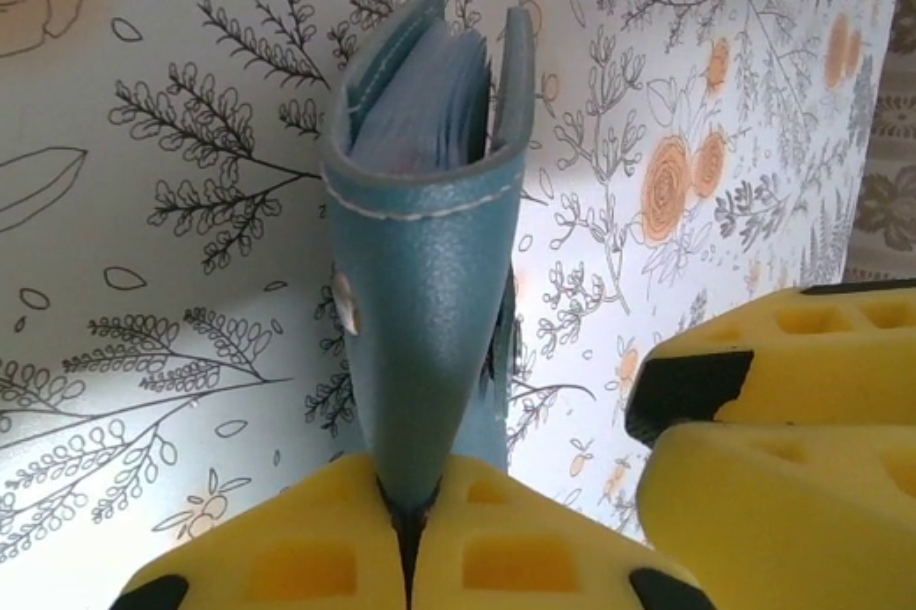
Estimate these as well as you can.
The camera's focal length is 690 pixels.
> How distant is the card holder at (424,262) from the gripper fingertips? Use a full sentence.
Measured from the fingertips, the card holder at (424,262) is 4.5 centimetres away.
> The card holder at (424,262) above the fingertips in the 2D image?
Yes.
